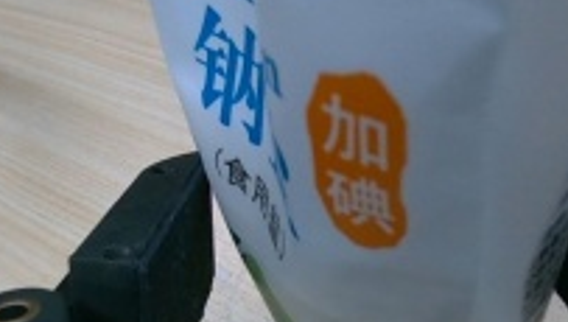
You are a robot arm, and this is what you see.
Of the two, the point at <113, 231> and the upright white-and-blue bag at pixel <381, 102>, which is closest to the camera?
I'd say the upright white-and-blue bag at pixel <381, 102>.
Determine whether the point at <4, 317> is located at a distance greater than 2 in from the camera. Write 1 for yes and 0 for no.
1
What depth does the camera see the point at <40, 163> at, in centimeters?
Somewhere near 23.1 cm.
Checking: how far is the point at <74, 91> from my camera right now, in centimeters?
Maybe 25.8 cm.
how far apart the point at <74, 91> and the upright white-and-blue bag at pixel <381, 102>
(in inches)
About 9.3 in.
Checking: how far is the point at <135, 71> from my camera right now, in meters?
Roughly 0.261 m from the viewpoint.
